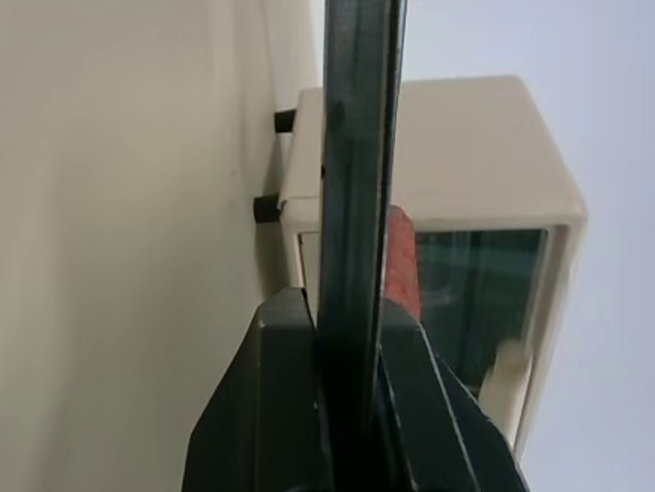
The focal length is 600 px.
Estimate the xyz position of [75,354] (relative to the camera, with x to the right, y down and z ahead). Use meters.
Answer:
(-0.046, 0.020, 0.105)

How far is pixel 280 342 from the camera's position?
7.0 centimetres

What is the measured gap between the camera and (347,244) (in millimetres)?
63

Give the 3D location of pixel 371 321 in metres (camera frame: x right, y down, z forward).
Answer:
(0.005, 0.008, 0.065)

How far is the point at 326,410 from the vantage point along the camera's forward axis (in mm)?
62

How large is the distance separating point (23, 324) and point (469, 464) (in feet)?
0.234

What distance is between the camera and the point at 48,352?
3.83 inches

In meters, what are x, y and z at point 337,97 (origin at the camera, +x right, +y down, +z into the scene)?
(0.001, -0.015, 0.060)

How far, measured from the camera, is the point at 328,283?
65mm

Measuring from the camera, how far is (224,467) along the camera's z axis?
0.060 metres

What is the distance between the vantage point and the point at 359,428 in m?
0.067

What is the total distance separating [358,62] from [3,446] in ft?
0.249

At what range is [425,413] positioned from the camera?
62 millimetres

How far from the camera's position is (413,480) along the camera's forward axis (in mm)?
57
